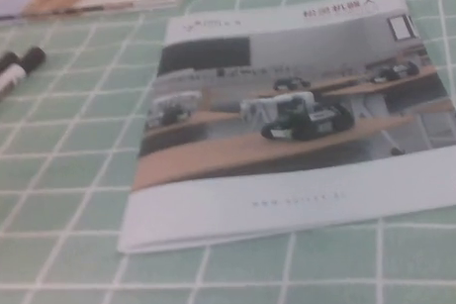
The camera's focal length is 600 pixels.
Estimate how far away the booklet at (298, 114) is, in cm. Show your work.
Physical size ≈ 20.7 cm
Edges: (144, 138), (446, 92)
Apparent size = √((446 − 144)² + (138 − 92)²) = 305 px
Depth = focal length × physical size / apparent size = 600 × 20.7 / 305 = 40.7 cm
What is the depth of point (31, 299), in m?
0.332
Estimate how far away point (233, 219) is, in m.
0.340
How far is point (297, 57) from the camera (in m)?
0.472
